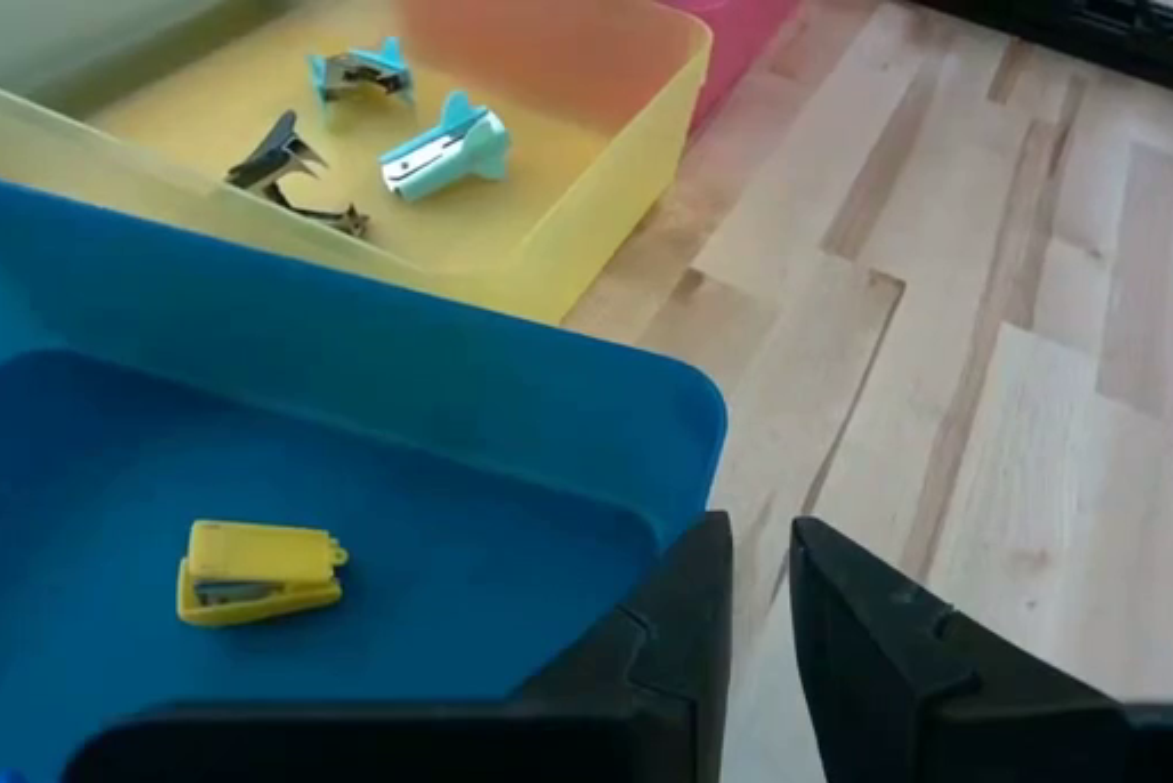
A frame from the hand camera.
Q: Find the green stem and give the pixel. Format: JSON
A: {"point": null}
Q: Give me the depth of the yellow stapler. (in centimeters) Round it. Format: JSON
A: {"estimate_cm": 19}
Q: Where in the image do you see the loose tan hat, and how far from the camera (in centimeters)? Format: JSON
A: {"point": null, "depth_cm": null}
